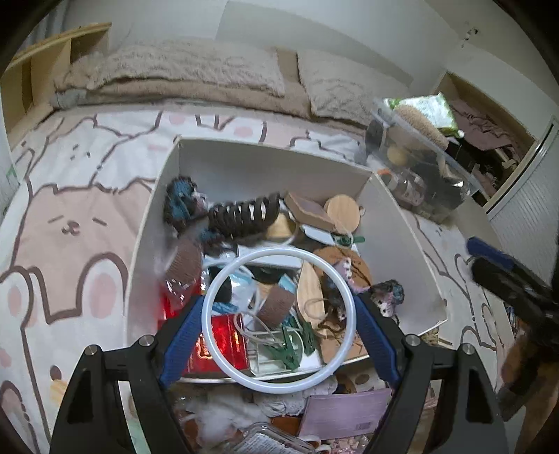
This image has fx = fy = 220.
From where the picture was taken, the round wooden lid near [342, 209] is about fourteen inches away.
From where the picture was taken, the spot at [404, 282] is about ten inches away.
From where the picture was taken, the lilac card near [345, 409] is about six inches away.
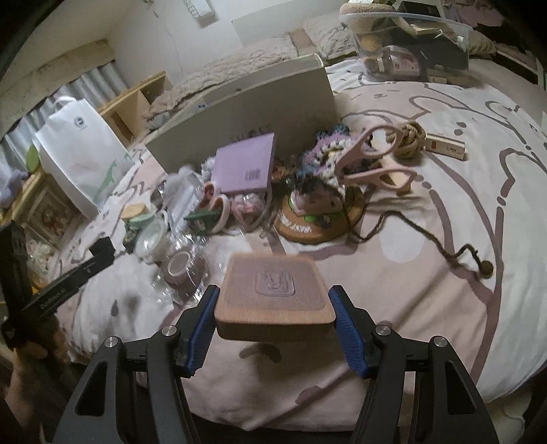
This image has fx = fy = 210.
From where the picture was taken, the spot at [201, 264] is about eight inches away.
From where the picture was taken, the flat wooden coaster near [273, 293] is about four inches away.
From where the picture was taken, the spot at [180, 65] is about thirty-eight inches away.
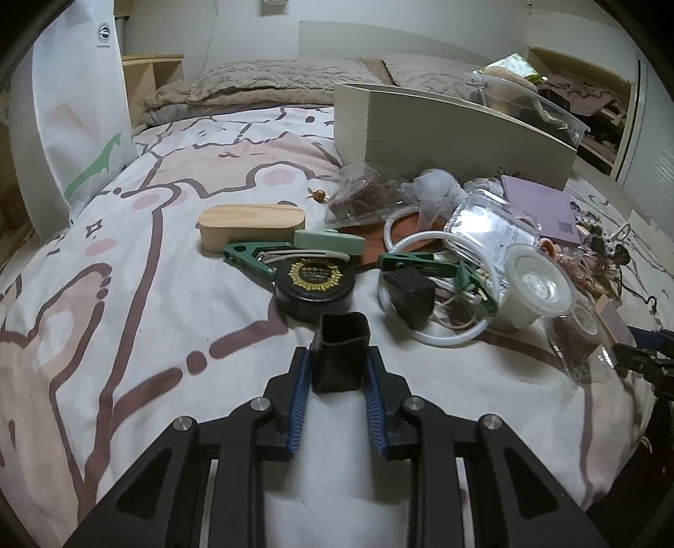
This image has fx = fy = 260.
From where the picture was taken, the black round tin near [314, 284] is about six inches away.
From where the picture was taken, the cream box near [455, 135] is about eight inches away.
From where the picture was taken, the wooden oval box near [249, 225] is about seven inches away.
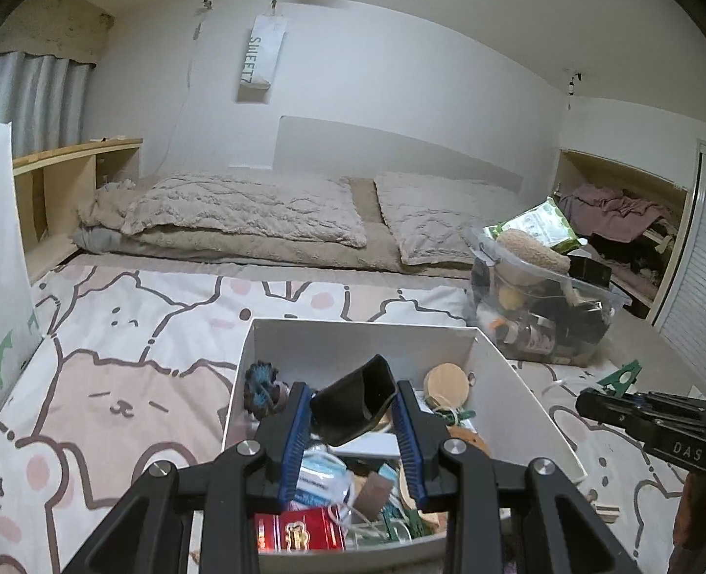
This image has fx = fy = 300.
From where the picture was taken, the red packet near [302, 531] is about seven inches away.
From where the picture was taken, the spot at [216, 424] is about twelve inches away.
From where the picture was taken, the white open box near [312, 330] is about fourteen inches away.
